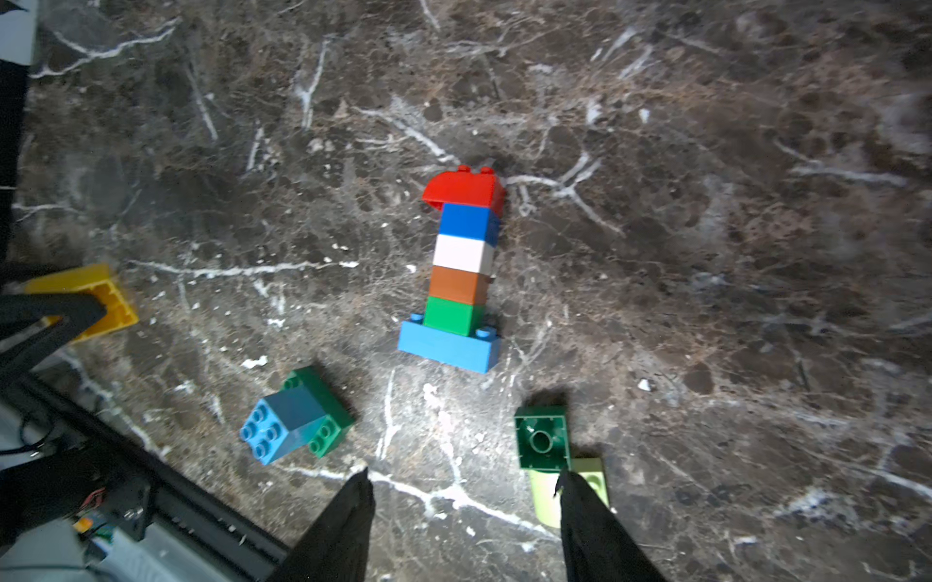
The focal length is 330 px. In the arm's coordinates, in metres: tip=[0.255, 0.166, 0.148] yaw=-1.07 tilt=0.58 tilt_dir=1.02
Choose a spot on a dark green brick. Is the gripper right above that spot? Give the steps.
Dark green brick: pixel (541, 437)
Where the gripper would land: (526, 383)
Offset right in the image ≈ 0.012 m
Offset up in the image ≈ -0.028 m
Image right, in the arm's axes = (cos(yaw), sin(yaw)) = (cos(-1.07), sin(-1.07)) = (0.480, -0.877)
Image up, in the arm's axes = (-sin(yaw), cos(yaw)) = (0.877, 0.480)
Move = offset right · image right + offset up · image up = 0.012 · (0.480, -0.877) + (-0.028) · (0.877, 0.480) = (-0.019, -0.024) m
New position = tip + move = (0.255, 0.166) + (-0.019, -0.024) = (0.236, 0.142) m
Length of the move = √((-0.019)² + (-0.024)²) = 0.031 m
Lined up (within 0.02 m)? 0.031 ≥ 0.02, so no
